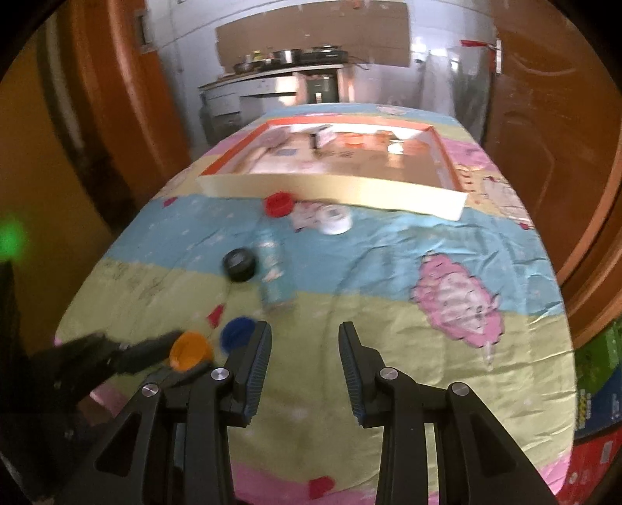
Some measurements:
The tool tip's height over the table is 2 centimeters.
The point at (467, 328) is 0 centimeters above the table.
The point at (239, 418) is 7 centimeters above the table.
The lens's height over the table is 14 centimeters.
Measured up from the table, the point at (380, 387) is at 6 centimeters.
